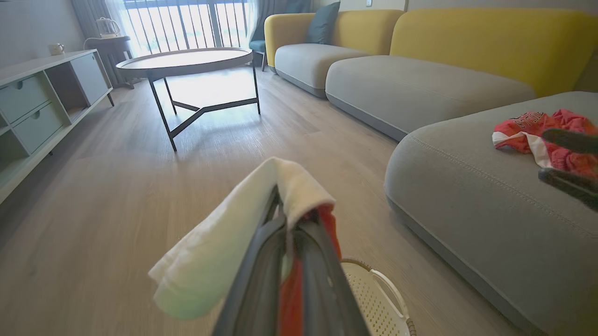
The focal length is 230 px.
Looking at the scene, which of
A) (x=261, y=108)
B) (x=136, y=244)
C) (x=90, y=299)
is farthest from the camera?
(x=261, y=108)

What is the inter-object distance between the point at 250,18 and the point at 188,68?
8.673 feet

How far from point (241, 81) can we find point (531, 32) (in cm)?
234.9

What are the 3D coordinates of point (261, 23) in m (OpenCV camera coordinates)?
(-0.488, -1.927, 3.174)

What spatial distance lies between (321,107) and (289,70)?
76.1cm

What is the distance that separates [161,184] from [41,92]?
81.5cm

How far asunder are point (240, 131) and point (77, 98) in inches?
44.21

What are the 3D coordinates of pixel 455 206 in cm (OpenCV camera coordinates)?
(38.8, 11.4, 54.7)

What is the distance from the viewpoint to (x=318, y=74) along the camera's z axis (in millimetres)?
1863

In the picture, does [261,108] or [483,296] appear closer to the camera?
[483,296]

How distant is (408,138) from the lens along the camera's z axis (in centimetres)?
67.2

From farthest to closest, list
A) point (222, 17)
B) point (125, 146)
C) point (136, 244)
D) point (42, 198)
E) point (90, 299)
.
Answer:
point (222, 17) → point (125, 146) → point (42, 198) → point (136, 244) → point (90, 299)

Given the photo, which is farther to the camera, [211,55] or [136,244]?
[211,55]

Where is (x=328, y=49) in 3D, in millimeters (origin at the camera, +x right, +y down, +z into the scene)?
(300, -1034, 2110)

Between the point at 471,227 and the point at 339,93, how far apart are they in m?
1.284

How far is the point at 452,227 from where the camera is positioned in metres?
0.565

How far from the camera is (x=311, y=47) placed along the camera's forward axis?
228.0 centimetres

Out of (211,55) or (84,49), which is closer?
(211,55)

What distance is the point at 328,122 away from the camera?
158.8 centimetres

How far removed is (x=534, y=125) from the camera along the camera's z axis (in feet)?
1.565

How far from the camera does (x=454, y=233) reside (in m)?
0.561

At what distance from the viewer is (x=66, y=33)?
6.670ft

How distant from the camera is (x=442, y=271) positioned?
0.657 meters
